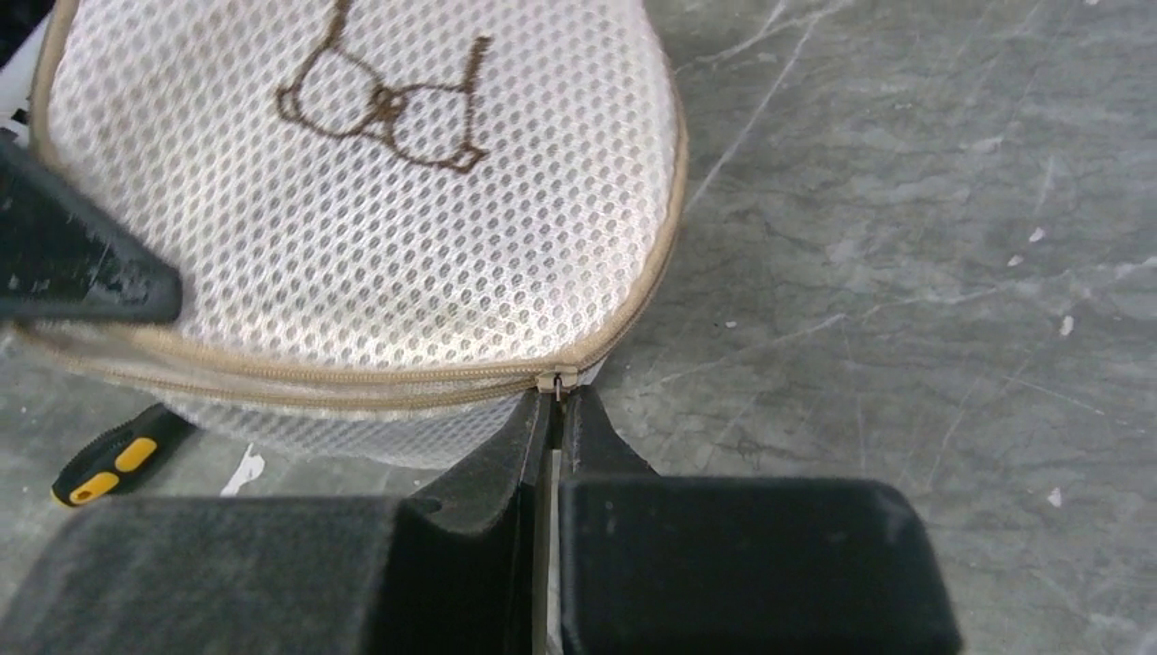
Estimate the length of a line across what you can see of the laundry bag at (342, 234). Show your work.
Real span ≈ 13.6 cm
Opposite edges: (131, 234), (676, 234)
Apparent span = 676 - 131 = 545 px
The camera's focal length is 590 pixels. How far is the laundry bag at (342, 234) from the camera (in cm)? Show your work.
Distance = focal length · real span / apparent span = 590 · 13.6 / 545 = 14.7 cm
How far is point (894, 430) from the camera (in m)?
0.23
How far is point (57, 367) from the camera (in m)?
0.33
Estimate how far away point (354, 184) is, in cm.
14.9
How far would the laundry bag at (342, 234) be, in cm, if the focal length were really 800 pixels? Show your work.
Distance = focal length · real span / apparent span = 800 · 13.6 / 545 = 20.0 cm
